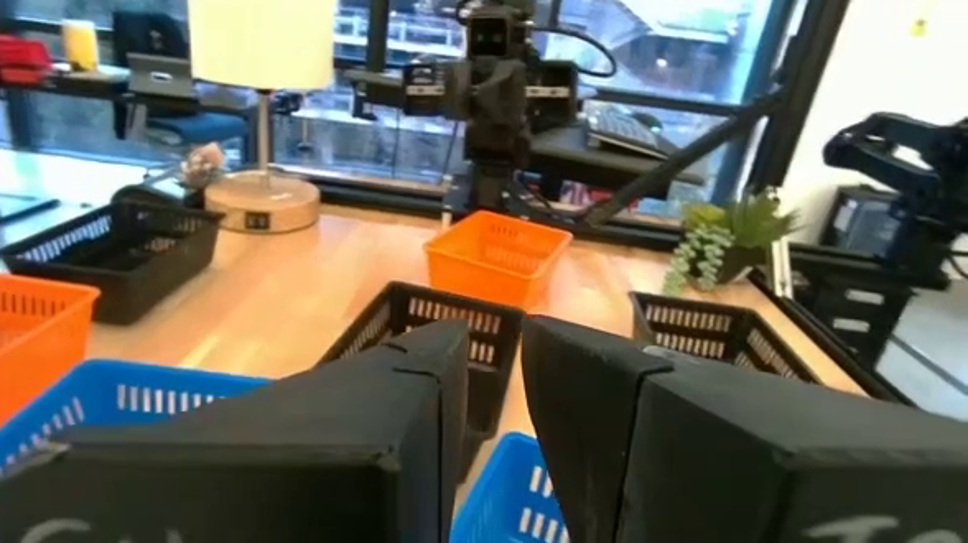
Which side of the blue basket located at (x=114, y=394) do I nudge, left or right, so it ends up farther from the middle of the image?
Right.
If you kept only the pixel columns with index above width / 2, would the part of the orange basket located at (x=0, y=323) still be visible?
No.
